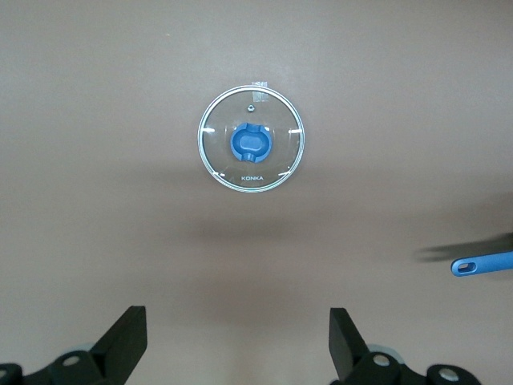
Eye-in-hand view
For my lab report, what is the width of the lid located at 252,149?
17.0 cm.
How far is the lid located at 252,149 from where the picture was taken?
48.3 cm.
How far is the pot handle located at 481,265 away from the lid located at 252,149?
38.7 cm.
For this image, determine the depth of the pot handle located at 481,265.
46.3 cm.
